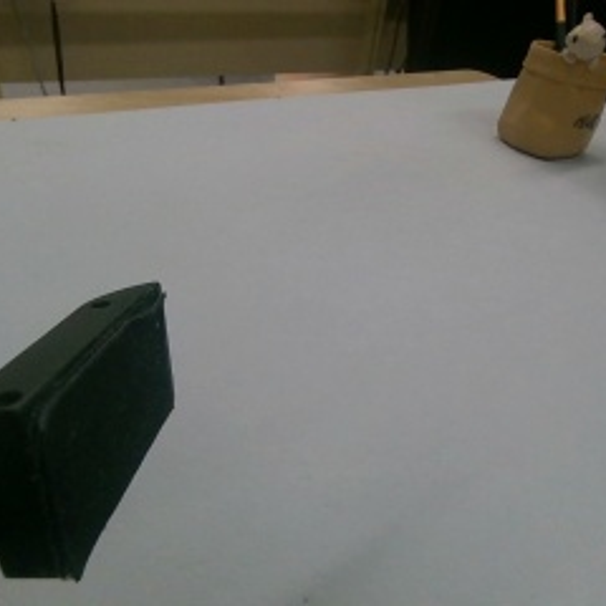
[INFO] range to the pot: 42.3 cm
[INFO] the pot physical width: 7.5 cm
